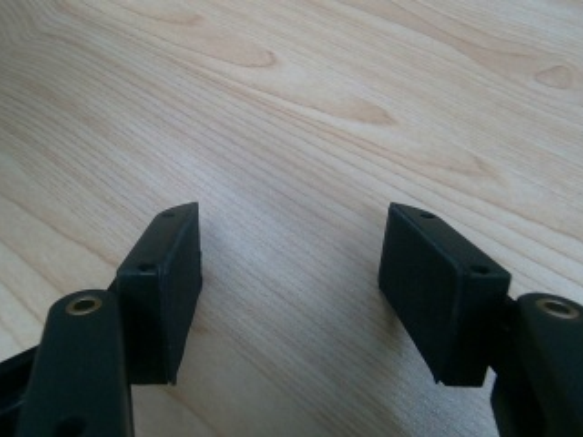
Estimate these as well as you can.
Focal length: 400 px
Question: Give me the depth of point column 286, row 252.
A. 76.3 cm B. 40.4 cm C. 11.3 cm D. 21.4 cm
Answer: C. 11.3 cm

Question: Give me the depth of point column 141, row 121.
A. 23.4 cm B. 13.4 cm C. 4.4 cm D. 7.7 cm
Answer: B. 13.4 cm

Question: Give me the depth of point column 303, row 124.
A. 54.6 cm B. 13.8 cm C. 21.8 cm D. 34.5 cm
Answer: B. 13.8 cm

